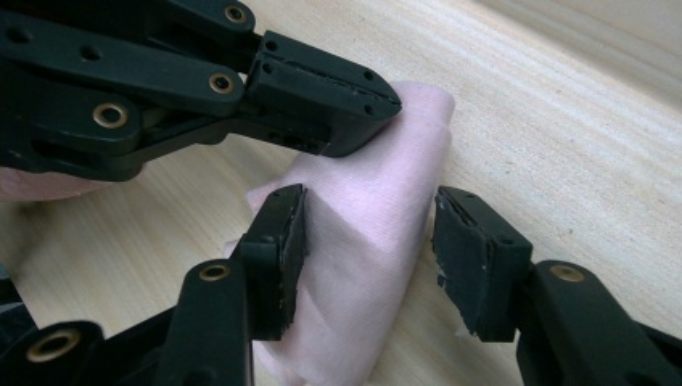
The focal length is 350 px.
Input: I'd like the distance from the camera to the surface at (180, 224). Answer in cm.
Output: 14.3 centimetres
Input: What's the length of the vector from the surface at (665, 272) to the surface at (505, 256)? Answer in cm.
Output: 7.2 centimetres
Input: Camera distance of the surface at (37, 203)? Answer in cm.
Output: 16.5 centimetres
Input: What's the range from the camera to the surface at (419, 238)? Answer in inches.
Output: 3.6 inches
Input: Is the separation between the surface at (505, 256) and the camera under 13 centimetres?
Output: yes
